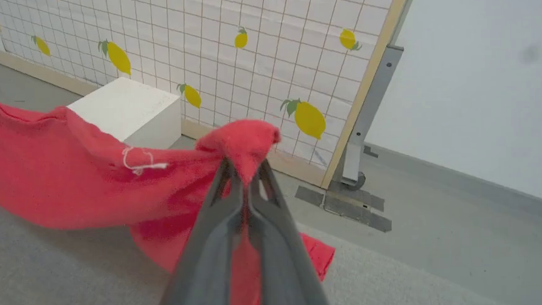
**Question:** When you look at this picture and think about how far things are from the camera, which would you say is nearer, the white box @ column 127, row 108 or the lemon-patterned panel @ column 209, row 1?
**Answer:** The lemon-patterned panel.

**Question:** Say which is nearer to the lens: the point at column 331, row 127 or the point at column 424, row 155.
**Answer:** The point at column 331, row 127.

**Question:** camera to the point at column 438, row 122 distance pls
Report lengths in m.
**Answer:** 0.838 m.

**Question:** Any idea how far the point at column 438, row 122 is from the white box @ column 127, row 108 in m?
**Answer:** 0.810 m.

